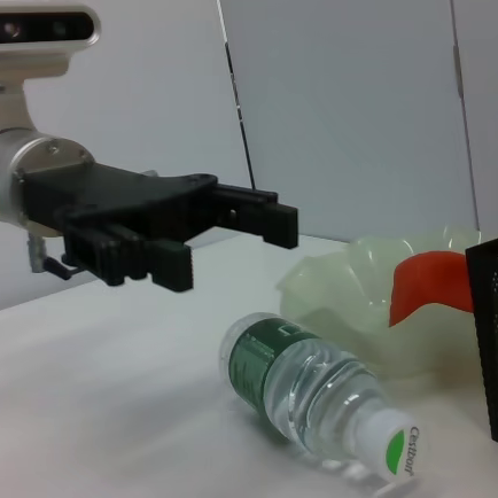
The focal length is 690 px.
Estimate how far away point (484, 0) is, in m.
0.603
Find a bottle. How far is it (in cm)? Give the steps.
Position in the image: (317, 395)
Endpoints: (287, 440), (358, 359)
Size in pixels = sqrt((358 - 287)^2 + (440 - 359)^2) = 108 px
Physical size ≈ 6.1 cm
Distance from the camera = focal length * physical size / size in pixels = 690 * 6.1 / 108 = 39.0 cm
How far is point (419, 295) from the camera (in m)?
0.473
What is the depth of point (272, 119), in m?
0.929
